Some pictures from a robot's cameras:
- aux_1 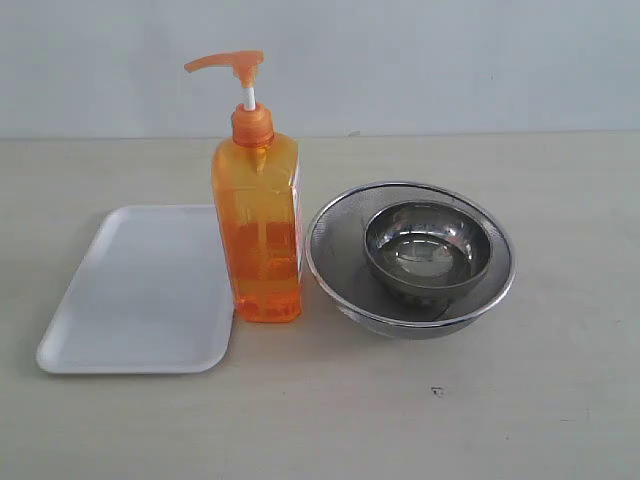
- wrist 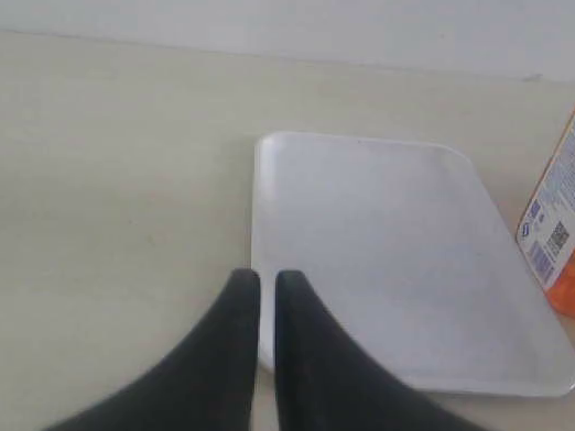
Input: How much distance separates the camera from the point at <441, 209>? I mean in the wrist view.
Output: approx. 45.1 cm
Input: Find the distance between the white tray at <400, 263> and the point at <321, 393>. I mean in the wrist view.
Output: approx. 33.6 cm
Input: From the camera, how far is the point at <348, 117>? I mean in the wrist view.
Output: approx. 56.9 cm
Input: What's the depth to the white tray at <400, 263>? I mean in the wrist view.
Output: approx. 39.6 cm
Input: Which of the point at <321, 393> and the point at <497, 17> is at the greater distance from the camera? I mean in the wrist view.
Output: the point at <497, 17>
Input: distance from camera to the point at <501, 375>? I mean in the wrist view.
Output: approx. 33.2 cm
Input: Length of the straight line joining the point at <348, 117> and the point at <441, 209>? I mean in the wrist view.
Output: approx. 16.6 cm
